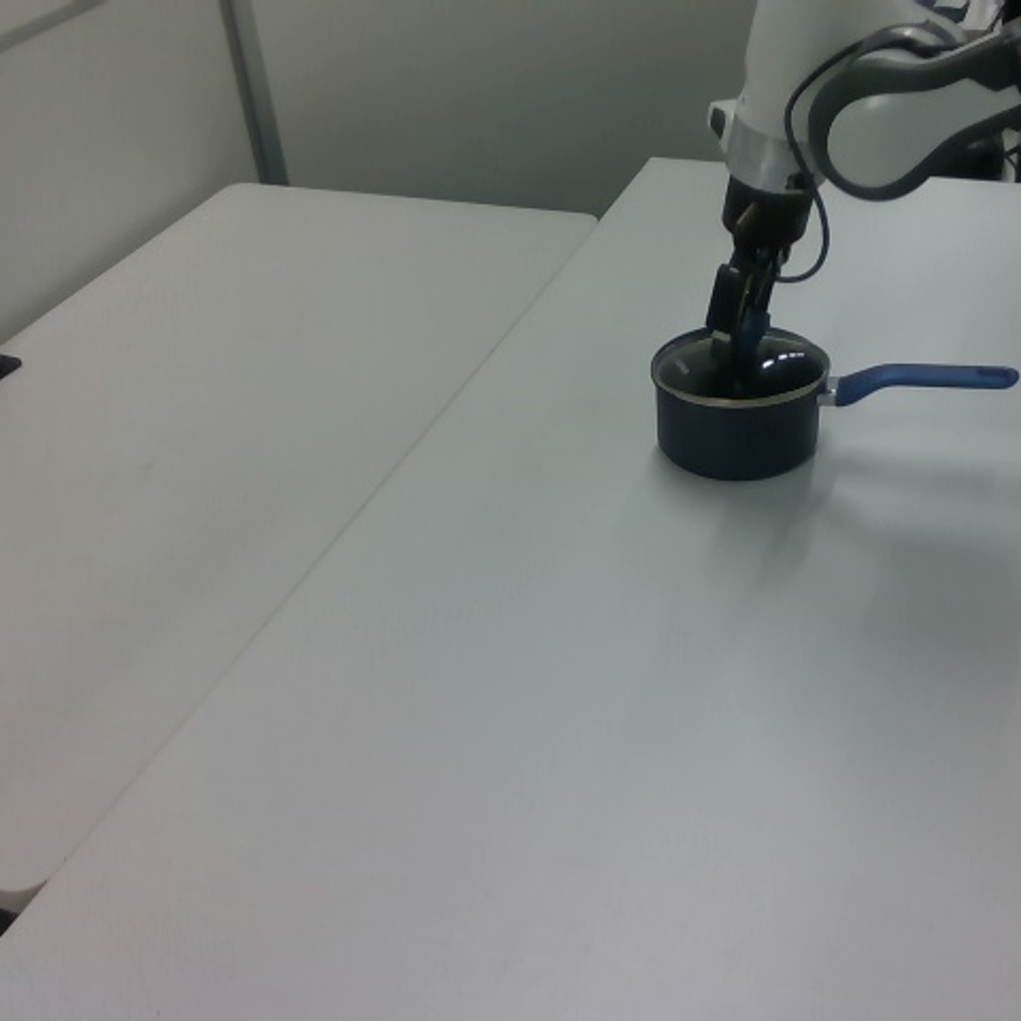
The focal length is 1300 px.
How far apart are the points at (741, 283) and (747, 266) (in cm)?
2.7
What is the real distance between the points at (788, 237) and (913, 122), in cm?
21.4
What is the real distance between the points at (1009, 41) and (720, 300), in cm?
33.2
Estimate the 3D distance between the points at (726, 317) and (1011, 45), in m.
0.343
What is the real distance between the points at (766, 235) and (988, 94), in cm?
25.4
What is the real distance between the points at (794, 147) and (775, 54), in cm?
7.8
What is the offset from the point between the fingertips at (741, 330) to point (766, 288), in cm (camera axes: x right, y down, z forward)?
2.6, -4.2, 1.1
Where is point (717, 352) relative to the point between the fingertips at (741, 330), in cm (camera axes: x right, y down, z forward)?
-2.7, 2.5, -4.3
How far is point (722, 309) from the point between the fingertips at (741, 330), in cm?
7.3
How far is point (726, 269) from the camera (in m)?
1.114
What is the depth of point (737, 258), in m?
1.133
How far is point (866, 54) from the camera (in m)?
0.959
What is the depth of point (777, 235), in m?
1.112
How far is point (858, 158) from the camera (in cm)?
93.6
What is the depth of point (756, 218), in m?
1.104
